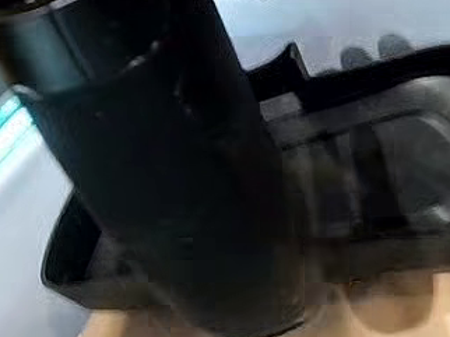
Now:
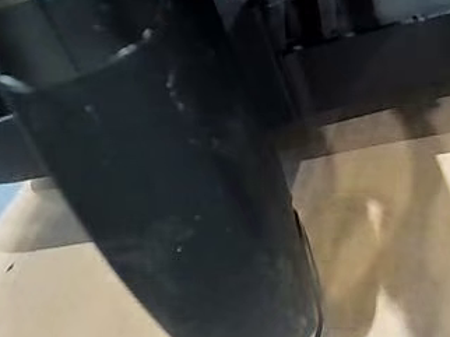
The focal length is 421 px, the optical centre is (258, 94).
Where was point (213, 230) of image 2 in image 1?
on the gripper
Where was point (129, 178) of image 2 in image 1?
on the gripper
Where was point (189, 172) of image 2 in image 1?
on the gripper
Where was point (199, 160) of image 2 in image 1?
on the gripper
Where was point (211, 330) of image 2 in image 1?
on the gripper
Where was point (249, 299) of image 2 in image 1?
on the gripper
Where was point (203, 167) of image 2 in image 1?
on the gripper
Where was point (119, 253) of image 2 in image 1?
on the gripper
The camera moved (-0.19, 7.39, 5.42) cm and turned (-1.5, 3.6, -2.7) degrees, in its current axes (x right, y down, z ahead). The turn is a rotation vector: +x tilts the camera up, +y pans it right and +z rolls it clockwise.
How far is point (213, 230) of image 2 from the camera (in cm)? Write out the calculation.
Match in image 1: it moves with the camera, so can't triangulate
Depth ≈ 6.9 cm
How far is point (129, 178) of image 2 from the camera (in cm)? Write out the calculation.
Match in image 1: it moves with the camera, so can't triangulate
Depth ≈ 6.2 cm
